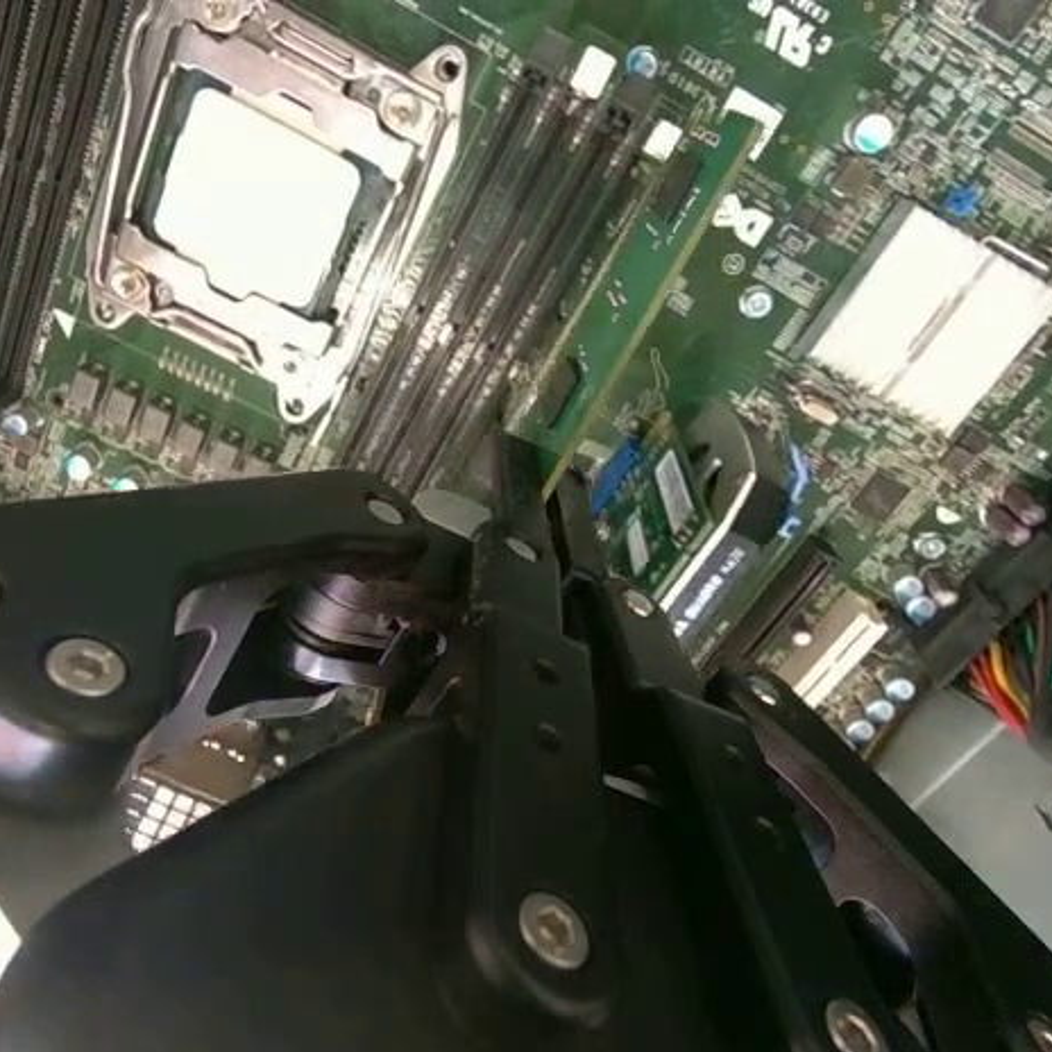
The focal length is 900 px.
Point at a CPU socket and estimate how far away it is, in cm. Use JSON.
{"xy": [275, 175], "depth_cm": 21.4}
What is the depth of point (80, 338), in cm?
24.5
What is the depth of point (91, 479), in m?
0.27
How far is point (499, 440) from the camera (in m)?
0.17
